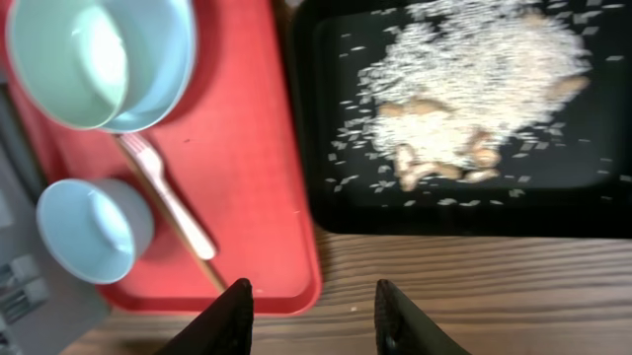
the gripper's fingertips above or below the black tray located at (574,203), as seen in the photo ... below
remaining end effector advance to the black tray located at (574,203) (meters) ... 0.155
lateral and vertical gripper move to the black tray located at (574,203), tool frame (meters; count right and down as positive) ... (0.211, 0.056)
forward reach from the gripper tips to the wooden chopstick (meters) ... 0.215
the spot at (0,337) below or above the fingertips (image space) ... below
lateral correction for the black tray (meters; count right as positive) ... 0.211
